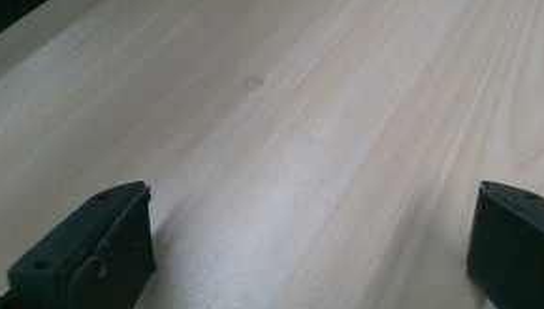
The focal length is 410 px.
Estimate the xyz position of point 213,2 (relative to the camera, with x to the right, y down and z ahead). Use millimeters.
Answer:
(-21, -55, 151)

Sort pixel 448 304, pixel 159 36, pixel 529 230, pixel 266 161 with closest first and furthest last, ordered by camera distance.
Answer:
pixel 529 230 → pixel 448 304 → pixel 266 161 → pixel 159 36

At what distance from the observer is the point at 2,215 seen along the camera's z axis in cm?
10.6

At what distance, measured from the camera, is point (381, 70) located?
0.440 ft

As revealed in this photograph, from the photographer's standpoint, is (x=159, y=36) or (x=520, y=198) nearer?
(x=520, y=198)

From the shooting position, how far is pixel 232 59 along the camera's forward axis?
13.6 cm

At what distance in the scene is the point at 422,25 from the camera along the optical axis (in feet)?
0.48

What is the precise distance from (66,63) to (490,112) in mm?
136

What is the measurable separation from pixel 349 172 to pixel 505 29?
0.08 metres

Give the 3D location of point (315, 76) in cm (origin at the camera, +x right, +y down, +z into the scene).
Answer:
(1.4, -2.5, 13.3)

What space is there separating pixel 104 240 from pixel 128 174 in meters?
0.05

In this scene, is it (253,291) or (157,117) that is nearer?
(253,291)

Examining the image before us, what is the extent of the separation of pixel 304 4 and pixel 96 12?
7.5 cm

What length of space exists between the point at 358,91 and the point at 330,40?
0.02 m

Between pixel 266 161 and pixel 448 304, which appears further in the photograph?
pixel 266 161

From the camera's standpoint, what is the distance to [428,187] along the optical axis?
0.11 m

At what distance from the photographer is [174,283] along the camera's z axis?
0.10m

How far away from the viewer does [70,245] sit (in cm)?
6.3

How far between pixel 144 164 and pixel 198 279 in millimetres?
37

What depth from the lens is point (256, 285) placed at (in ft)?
0.32

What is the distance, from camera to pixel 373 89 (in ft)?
0.43

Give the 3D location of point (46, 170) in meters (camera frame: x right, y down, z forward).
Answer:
(-0.064, 0.005, 0.114)

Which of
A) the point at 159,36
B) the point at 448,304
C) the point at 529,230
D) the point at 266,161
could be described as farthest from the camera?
the point at 159,36
